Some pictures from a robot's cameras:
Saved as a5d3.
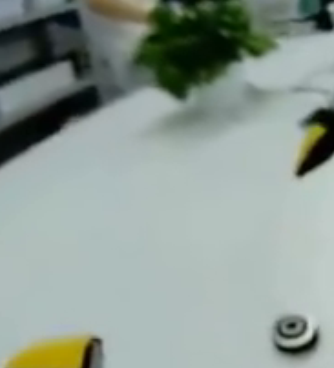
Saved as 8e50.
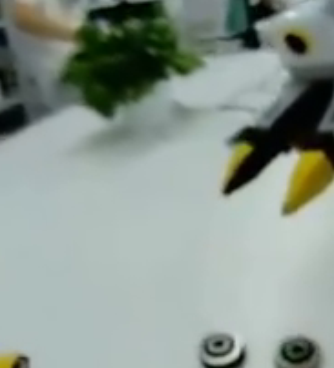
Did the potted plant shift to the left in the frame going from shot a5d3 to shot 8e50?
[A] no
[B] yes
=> B
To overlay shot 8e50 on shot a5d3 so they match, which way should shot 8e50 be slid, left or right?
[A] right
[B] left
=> A
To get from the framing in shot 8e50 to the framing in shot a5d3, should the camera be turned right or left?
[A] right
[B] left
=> B
